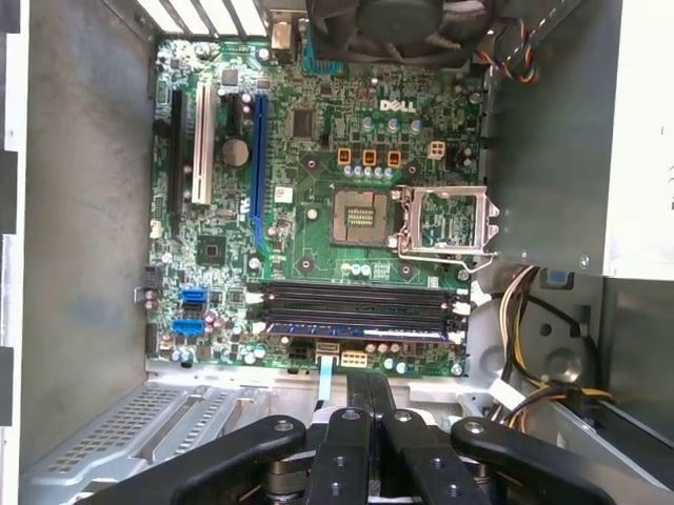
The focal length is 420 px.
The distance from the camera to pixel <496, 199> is 294 mm.
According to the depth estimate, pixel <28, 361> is 205 mm from the camera.
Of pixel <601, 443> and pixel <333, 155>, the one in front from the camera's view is pixel <601, 443>.
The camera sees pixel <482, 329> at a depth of 326 mm.
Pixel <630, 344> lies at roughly 292 mm from the camera.
